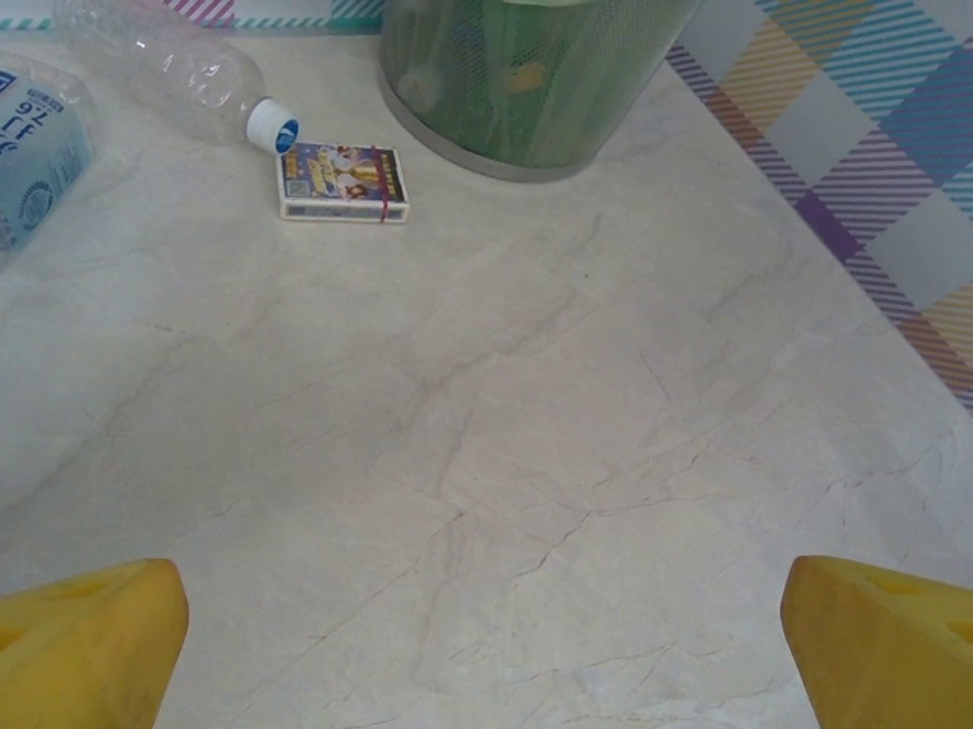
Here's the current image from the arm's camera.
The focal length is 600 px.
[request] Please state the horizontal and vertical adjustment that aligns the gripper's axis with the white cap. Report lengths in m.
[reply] 0.134 m left, 0.044 m up
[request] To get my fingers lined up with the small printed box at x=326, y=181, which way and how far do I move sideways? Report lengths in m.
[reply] 0.104 m left
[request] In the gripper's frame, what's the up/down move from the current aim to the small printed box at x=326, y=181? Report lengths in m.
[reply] 0.008 m up
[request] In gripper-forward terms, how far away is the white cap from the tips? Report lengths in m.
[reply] roughly 0.346 m
